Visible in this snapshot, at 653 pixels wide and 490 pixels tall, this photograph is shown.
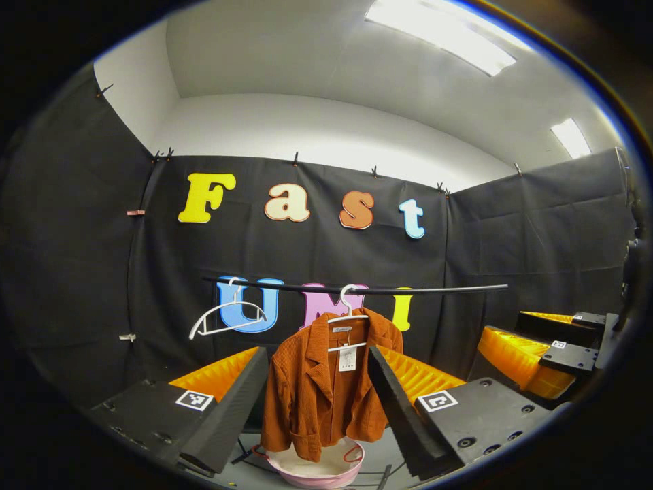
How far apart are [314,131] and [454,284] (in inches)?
63.51

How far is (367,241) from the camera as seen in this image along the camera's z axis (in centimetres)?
114.9

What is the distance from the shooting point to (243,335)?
0.885m

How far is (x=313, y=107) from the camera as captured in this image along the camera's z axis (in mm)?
1590

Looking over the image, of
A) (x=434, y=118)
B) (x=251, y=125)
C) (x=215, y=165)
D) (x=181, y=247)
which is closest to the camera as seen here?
(x=181, y=247)

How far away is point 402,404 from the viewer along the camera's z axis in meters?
0.071

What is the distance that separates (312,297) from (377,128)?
5.613 feet

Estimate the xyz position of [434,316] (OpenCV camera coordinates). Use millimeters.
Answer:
(701, 518, 1205)

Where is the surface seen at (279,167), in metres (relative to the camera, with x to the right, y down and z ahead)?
(-0.259, -0.492, 1.116)

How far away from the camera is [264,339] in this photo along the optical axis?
2.968ft

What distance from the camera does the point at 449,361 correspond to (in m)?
1.032

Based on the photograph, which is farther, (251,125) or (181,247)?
(251,125)

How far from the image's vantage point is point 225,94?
1.415 m

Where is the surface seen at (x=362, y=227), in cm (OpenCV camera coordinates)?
(19.2, -10.6, 115.1)

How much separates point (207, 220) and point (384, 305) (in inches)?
41.80

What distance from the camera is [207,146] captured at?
4.209ft

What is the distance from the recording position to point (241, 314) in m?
0.895

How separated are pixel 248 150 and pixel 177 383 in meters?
1.613

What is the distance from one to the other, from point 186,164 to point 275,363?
1.205 m

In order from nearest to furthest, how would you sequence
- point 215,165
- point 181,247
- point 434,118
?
point 181,247 < point 215,165 < point 434,118

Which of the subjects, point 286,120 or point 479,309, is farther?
point 286,120

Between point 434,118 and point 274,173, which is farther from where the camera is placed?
point 434,118

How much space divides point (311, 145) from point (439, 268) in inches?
51.94
